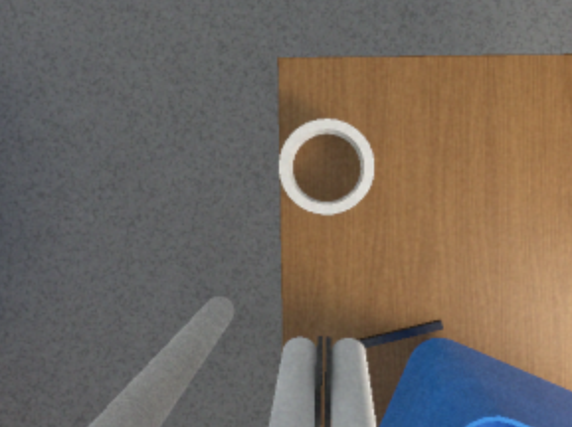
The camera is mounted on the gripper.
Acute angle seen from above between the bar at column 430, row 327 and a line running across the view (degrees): 14
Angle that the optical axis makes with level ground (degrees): 83
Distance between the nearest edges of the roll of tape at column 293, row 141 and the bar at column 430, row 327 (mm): 147
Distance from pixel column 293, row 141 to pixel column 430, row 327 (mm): 254
